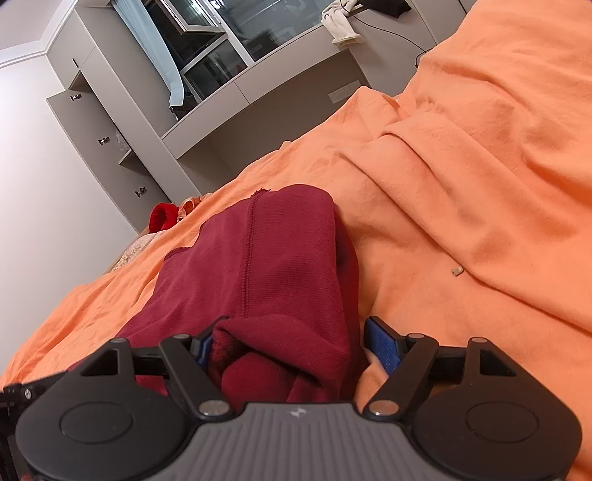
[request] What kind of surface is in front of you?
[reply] It is a surface covered with a rumpled orange cloth, like a bed with a sheet on it.
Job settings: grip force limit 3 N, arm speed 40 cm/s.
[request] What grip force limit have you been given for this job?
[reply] My grip force limit for this job is 3 N.
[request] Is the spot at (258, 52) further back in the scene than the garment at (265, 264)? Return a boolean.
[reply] true
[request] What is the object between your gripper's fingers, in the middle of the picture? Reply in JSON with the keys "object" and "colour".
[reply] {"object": "piece of fabric", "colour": "dark red"}
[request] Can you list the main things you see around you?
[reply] Dark red fabric, orange cloth, grey cabinets, window, light blue curtain
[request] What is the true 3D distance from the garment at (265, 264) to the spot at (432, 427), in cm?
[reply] It comes to 14.7 cm.
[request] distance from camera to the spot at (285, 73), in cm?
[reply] 145.4 cm or so.
